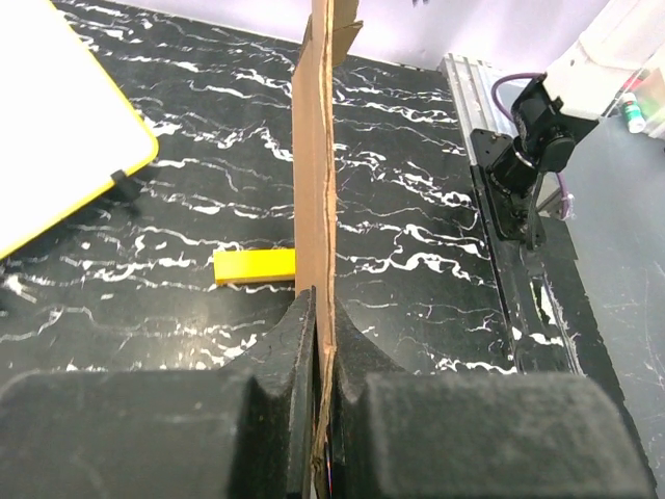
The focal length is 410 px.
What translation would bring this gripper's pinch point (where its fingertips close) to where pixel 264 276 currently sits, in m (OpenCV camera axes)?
(-0.057, 0.004, 0.250)

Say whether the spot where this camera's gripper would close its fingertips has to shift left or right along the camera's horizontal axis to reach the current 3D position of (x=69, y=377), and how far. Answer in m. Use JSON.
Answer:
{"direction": "left", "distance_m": 0.019}

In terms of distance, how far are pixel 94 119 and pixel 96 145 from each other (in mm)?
26

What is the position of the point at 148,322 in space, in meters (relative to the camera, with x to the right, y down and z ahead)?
(-0.159, 0.063, 0.364)

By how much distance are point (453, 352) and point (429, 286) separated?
0.077 m

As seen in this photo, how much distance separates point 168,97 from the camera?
0.513 m

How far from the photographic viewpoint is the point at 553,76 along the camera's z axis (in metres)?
0.439

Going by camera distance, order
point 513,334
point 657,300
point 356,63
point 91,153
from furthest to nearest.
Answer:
point 356,63
point 657,300
point 513,334
point 91,153

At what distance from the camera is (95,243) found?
390mm

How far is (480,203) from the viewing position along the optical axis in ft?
1.797

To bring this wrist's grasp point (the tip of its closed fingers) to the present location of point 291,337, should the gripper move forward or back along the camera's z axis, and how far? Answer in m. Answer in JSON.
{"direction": "back", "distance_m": 0.050}

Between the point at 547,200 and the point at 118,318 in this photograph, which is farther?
the point at 547,200

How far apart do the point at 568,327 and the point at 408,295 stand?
20.0cm

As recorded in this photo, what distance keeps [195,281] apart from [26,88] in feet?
0.751

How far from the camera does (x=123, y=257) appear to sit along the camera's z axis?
0.389 metres

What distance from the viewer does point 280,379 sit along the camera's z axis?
7.3cm

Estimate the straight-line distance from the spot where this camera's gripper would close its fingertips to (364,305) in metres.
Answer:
0.281

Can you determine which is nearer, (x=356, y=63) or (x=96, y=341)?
(x=96, y=341)

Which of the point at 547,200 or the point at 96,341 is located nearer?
the point at 96,341

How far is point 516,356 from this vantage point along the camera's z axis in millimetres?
439

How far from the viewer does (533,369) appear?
0.435 m

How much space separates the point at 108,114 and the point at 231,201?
0.147 m

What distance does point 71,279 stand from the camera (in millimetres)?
367

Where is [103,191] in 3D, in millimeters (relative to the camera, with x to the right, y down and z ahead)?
(-216, -59, 394)

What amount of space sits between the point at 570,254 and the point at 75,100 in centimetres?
60.4

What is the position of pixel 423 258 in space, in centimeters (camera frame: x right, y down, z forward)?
(11.4, 0.7, 47.5)

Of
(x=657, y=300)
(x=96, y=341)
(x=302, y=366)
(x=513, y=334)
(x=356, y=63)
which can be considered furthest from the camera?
(x=356, y=63)
